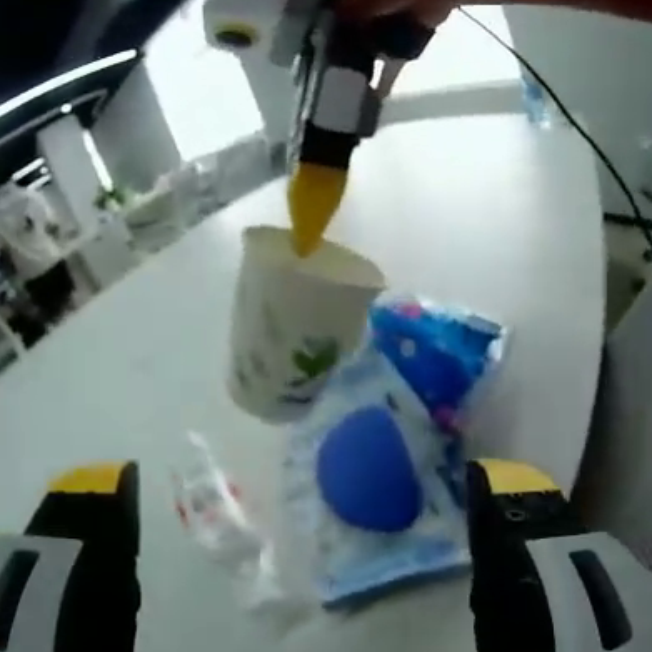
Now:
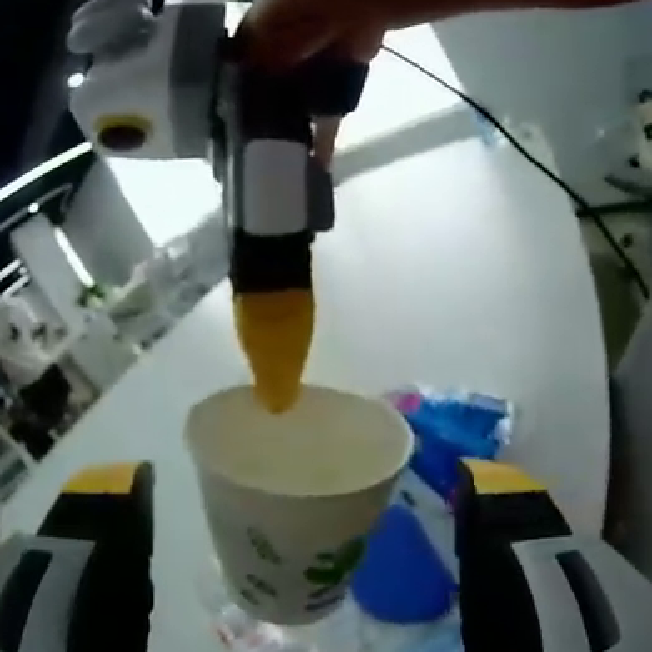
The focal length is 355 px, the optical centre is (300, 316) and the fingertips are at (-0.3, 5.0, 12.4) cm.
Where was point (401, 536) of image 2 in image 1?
[377, 438]
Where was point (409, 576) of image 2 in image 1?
[379, 482]
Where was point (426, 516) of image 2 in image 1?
[407, 425]
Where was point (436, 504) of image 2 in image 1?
[420, 414]
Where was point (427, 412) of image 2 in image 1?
[425, 322]
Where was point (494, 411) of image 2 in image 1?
[489, 333]
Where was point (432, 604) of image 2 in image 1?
[399, 515]
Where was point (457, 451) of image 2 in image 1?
[451, 363]
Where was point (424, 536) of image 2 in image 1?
[402, 444]
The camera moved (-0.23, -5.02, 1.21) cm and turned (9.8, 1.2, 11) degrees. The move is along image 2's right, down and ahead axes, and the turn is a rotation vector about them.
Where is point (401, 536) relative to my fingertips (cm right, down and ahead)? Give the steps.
In image 1: (377, 438)
Lens distortion: too large to triangulate
Depth by eye ~ 24.1 cm
Right of the camera ~ 8.2 cm
Down from the camera ~ 18.0 cm
From the fingertips = (right, down, depth) - fingertips = (8.2, 18.0, 24.1) - (-0.3, 5.0, 12.4) = (8.5, 13.0, 11.7) cm
Between the fingers? no
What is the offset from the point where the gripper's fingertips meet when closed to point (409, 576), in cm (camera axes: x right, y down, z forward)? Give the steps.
In image 1: (379, 482)
Lens distortion: too large to triangulate
Depth by eye ~ 20.8 cm
Right of the camera ~ 8.3 cm
Down from the camera ~ 19.9 cm
From the fingertips = (right, down, depth) - fingertips = (8.3, 19.9, 20.8) - (-0.3, 5.0, 12.4) = (8.6, 14.9, 8.4) cm
Between the fingers? no
